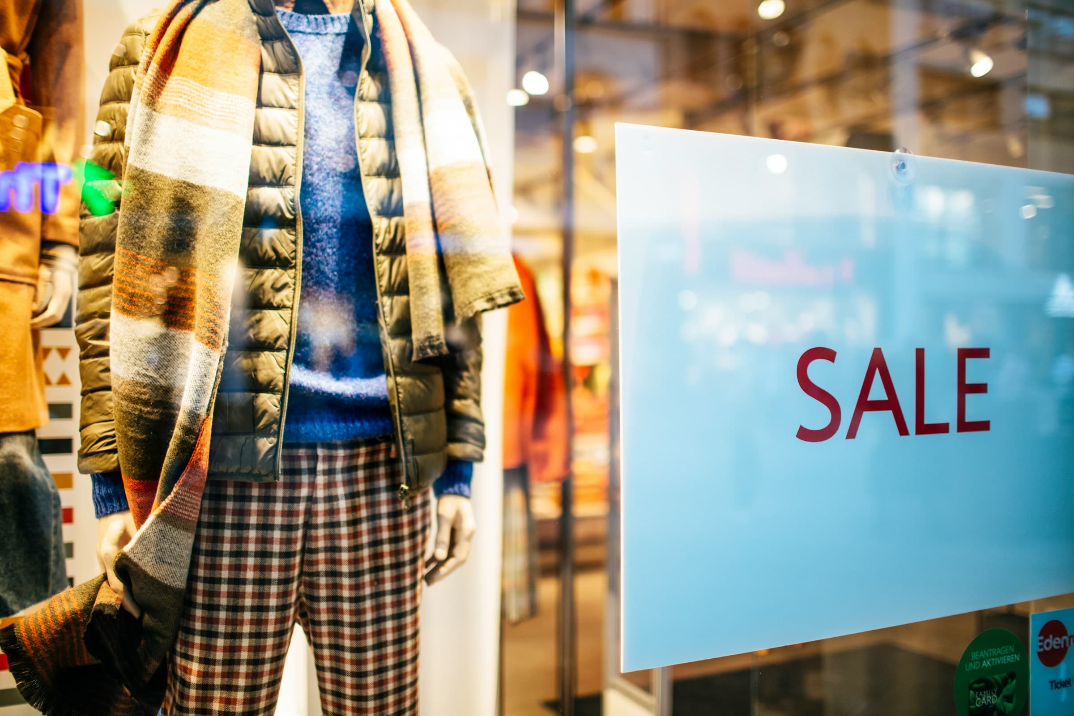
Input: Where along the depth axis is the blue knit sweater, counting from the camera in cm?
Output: 147 cm
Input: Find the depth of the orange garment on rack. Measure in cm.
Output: 236 cm
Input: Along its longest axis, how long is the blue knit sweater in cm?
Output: 65 cm
